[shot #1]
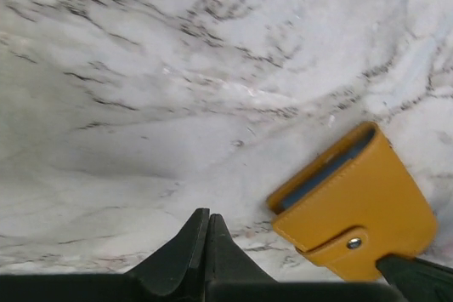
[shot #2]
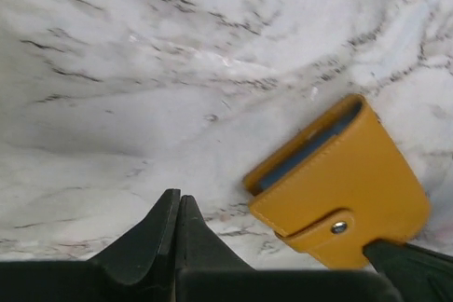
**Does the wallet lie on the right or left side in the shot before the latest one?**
Right.

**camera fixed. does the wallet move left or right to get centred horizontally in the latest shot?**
Left.

